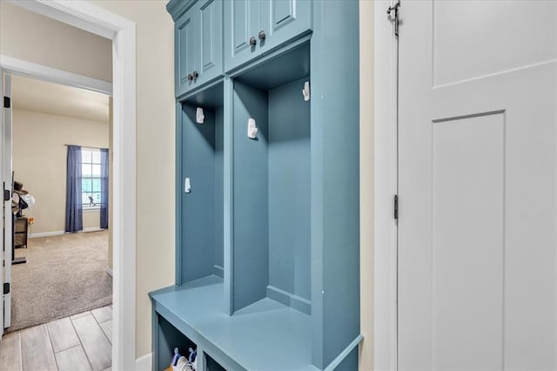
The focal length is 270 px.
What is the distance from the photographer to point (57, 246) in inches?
196

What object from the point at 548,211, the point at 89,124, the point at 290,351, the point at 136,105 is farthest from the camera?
the point at 89,124

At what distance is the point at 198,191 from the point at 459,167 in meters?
1.48

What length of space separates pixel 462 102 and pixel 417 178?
0.96 feet

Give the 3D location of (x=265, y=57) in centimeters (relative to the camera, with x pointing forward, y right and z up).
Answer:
(116, -5, 56)

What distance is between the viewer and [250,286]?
145 centimetres

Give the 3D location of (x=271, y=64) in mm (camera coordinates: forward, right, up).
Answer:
(1217, -34, 549)

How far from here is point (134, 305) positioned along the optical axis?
156 cm

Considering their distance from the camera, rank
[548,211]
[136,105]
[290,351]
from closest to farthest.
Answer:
1. [548,211]
2. [290,351]
3. [136,105]

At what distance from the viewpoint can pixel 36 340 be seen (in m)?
2.11

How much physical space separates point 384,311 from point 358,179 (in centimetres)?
56

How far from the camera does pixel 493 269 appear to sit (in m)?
0.86

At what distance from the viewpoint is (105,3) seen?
1.49 metres

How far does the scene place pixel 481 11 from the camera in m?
0.87

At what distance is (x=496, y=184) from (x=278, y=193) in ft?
3.13

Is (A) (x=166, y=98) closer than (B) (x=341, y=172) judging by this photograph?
No

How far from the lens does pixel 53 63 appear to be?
2287 mm

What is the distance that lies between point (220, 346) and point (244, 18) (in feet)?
4.76

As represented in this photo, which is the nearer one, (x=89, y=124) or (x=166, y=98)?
(x=166, y=98)

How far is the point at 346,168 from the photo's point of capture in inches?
43.5

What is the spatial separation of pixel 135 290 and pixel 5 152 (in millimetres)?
1778

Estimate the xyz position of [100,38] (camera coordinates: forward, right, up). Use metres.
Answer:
(2.55, -1.70, 1.40)
